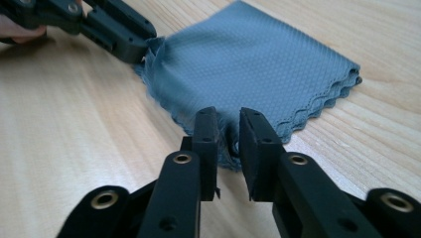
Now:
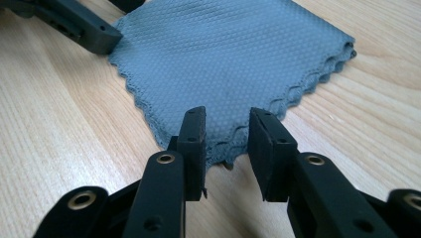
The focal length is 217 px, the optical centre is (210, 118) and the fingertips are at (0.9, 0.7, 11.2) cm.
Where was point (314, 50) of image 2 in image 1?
[320, 75]
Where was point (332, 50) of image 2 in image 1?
[338, 76]
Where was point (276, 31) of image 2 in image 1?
[285, 57]
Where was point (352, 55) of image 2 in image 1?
[358, 81]
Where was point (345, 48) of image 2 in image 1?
[350, 74]
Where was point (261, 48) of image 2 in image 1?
[271, 73]
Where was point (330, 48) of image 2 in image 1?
[336, 73]
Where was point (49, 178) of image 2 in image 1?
[79, 190]
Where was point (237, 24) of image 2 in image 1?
[249, 51]
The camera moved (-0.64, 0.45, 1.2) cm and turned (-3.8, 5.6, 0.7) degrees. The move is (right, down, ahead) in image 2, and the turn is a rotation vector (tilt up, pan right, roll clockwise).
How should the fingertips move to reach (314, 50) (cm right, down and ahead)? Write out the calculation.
Match in image 1: (320, 75)
Lens distortion: small
With the camera's turn undone = (320, 75) rotated by (3.8, -5.6, -0.7) degrees = (295, 61)
Disparity in x = 295 - 314 = -19 px
Pixels from centre = 295 - 210 = 85 px
Depth = (focal length * move right - pixels from centre * move ahead) / disparity = (217 * (-0.64) - 85 * 1.2) / (-19) = (-138.88 - 102) / (-19) = -240.88 / (-19) = 12.7 cm
Right of the camera ~ 6.2 cm
Down from the camera ~ -4.1 cm
From the fingertips = (right, down, depth) - fingertips = (6.2, -4.1, 12.7) - (0.9, 0.7, 11.2) = (5.3, -4.8, 1.5) cm
Would the fingertips close on that exact spot? no
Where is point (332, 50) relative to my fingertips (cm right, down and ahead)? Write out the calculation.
Match in image 1: (338, 76)
Lens distortion: small
With the camera's turn undone = (338, 76) rotated by (3.8, -5.6, -0.7) degrees = (312, 62)
Disparity in x = 312 - 332 = -20 px
Pixels from centre = 312 - 210 = 102 px
Depth = (focal length * move right - pixels from centre * move ahead) / disparity = (217 * (-0.64) - 102 * 1.2) / (-20) = (-138.88 - 122.4) / (-20) = -261.28 / (-20) = 13.1 cm
Right of the camera ~ 7.5 cm
Down from the camera ~ -4.2 cm
From the fingertips = (right, down, depth) - fingertips = (7.5, -4.2, 13.1) - (0.9, 0.7, 11.2) = (6.6, -4.9, 1.9) cm
Would the fingertips close on that exact spot? no
